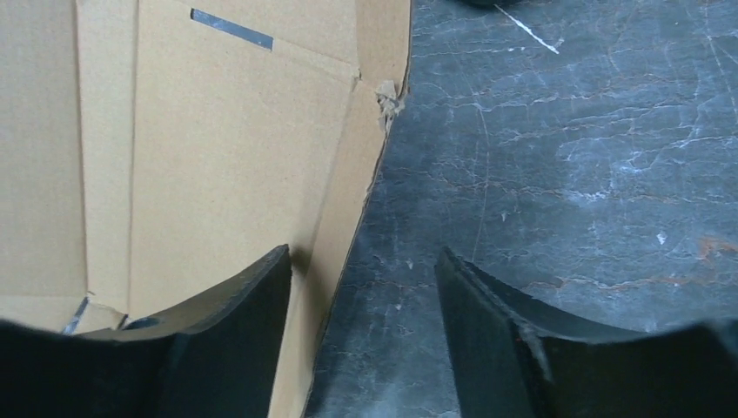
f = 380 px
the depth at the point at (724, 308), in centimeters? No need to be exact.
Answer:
16
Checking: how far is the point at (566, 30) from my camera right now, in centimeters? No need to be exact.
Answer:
23
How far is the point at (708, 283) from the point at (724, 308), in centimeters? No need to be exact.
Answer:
1
